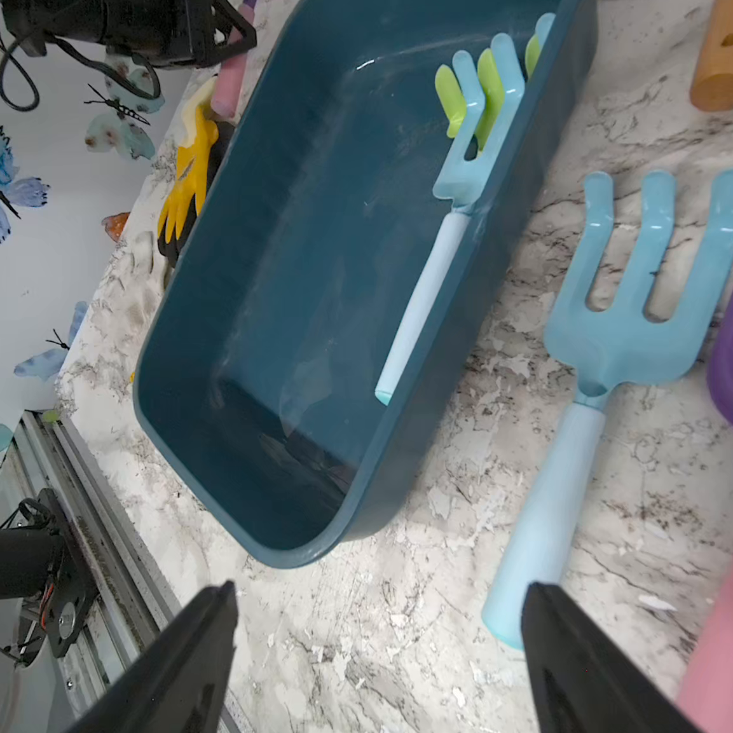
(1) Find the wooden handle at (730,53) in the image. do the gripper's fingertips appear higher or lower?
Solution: lower
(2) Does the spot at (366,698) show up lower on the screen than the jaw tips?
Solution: yes
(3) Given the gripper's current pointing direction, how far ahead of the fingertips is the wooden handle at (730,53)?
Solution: 16.1 centimeters
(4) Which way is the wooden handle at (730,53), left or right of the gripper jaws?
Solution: right
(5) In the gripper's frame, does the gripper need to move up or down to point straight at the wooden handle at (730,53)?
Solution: up
